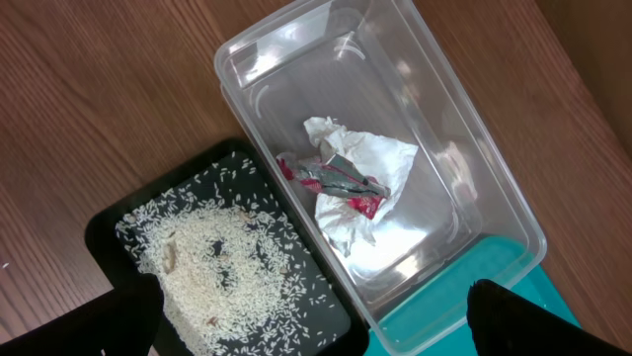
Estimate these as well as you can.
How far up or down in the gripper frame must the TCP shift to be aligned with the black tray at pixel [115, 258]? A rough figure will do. Down by 0.15 meters.
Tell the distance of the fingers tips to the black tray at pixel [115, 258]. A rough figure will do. Roughly 0.33 meters.
